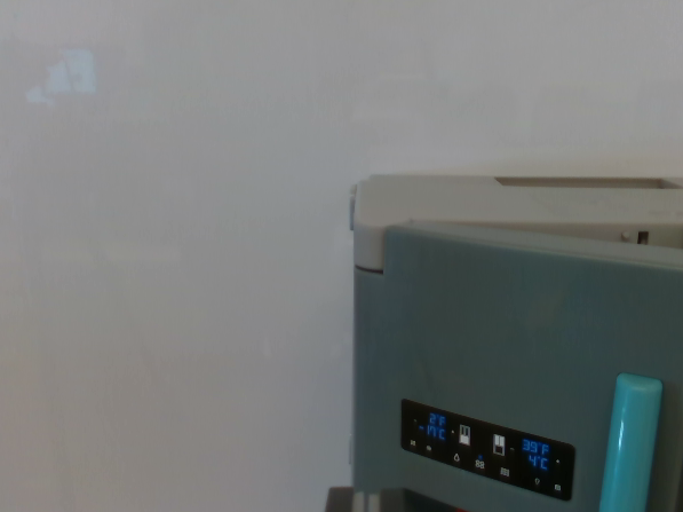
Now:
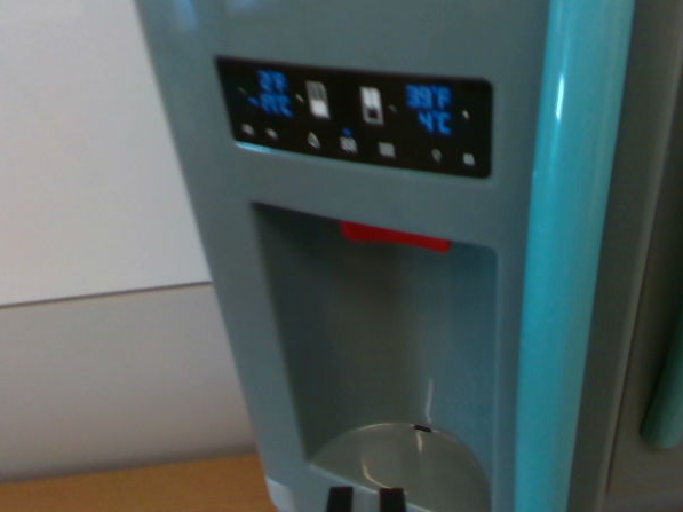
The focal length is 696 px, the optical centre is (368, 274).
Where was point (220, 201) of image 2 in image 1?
[372, 474]
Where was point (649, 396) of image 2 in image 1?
out of view
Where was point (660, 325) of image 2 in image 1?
out of view
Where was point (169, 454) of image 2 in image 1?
out of view
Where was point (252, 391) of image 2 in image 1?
out of view
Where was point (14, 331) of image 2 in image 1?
out of view
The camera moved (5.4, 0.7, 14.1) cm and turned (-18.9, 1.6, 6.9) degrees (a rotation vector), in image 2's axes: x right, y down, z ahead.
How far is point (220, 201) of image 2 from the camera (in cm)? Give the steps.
In image 1: (372, 474)
Lens distortion: small
Without the rotation = (372, 474) rotated by (18.9, -1.6, -6.9) degrees = (362, 239)
Parallax in x = 362 - 220 = 142 px
Pixels from centre = 362 - 368 = -6 px
Depth = (focal length · move right - pixels from centre · move ahead) / parallax = (696 · 5.4 - (-6) · 14.1) / 142 = (3758.4 - (-84.6)) / 142 = 3843 / 142 = 27.1 cm
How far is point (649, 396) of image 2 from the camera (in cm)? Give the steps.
In image 1: out of view, so can't triangulate
Depth ≈ 32.0 cm
